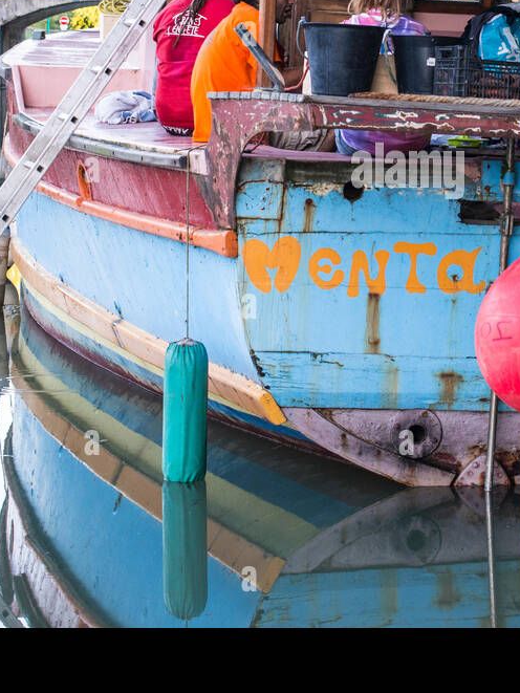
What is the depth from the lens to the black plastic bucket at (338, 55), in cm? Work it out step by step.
Edges: (303, 30), (384, 30)
Real size across the line of sight ≈ 31.1 cm
Size in pixels = 384 - 303 = 81 px
Focal length ≈ 1350 px
Distance = focal length × real size / size in pixels = 1350 × 31.1 / 81 = 518.3 cm
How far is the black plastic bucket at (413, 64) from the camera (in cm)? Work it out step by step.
Edges: (413, 35), (413, 93)
Real size across the line of sight ≈ 23.0 cm
Size in pixels = 93 - 35 = 58 px
Distance = focal length × real size / size in pixels = 1350 × 23.0 / 58 = 535.3 cm
